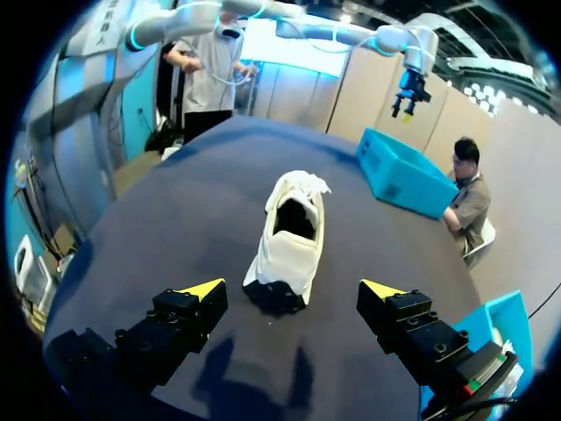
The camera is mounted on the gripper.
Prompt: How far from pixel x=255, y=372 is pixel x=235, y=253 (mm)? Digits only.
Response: 180

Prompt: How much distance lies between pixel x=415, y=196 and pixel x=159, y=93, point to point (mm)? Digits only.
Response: 3108

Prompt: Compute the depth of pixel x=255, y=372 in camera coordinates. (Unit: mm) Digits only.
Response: 154

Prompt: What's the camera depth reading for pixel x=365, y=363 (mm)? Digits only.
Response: 177

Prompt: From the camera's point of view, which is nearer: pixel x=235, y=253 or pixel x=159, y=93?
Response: pixel x=235, y=253

